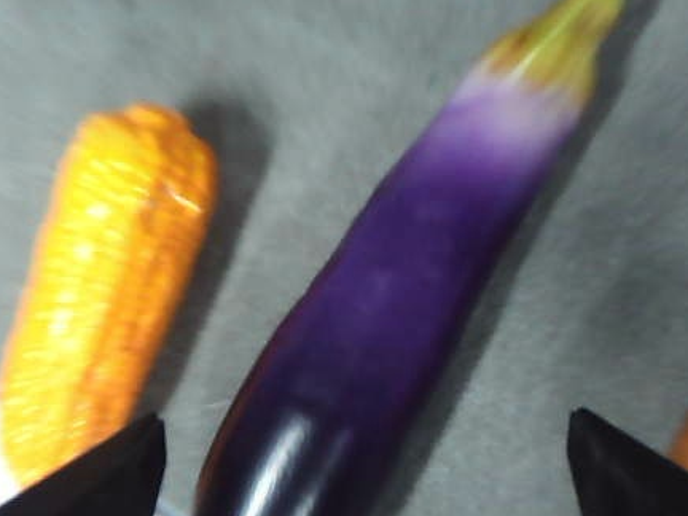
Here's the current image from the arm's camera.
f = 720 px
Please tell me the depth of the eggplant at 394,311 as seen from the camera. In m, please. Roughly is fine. 0.18
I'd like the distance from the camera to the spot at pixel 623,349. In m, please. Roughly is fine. 0.20
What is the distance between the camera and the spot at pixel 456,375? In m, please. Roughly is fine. 0.22
